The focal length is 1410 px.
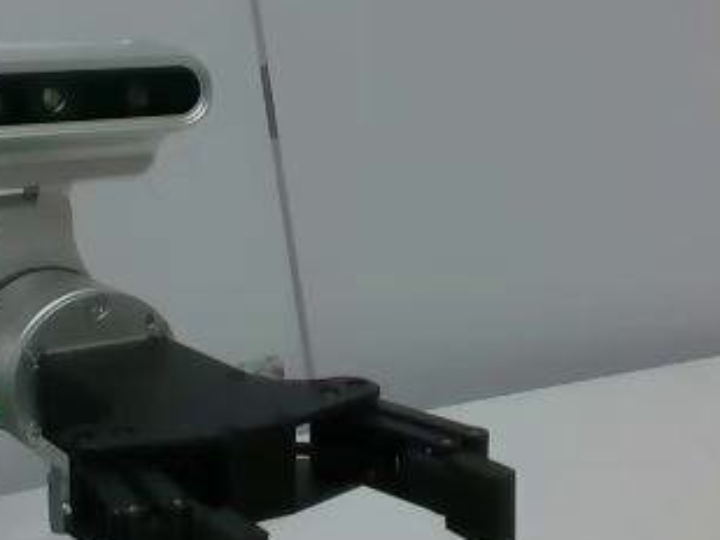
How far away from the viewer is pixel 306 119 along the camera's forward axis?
0.835 meters

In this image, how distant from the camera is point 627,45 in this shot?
2.847ft

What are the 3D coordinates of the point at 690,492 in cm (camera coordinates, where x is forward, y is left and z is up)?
(70.7, -15.8, -10.7)

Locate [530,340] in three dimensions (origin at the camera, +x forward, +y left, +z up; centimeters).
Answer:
(89.8, -10.6, -4.4)

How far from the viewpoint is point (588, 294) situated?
89.9cm

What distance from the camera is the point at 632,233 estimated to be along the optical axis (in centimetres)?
89.6

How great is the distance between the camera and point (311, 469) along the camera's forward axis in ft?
1.340

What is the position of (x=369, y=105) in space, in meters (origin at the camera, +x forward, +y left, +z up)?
(0.842, -0.006, 0.098)

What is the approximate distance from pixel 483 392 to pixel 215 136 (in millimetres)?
237

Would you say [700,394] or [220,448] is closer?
[220,448]

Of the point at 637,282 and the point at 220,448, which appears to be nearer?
the point at 220,448

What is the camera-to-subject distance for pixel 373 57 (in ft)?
2.742

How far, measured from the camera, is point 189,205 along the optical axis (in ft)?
2.730

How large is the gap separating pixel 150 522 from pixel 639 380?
581 millimetres

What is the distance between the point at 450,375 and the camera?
89.3 cm

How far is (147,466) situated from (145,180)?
0.471 m

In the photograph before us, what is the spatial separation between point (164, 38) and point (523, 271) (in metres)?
0.265

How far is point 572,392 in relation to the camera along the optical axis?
0.874 metres

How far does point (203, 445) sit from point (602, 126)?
1.810 ft

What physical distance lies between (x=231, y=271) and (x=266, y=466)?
0.467m

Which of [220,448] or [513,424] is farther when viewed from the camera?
[513,424]
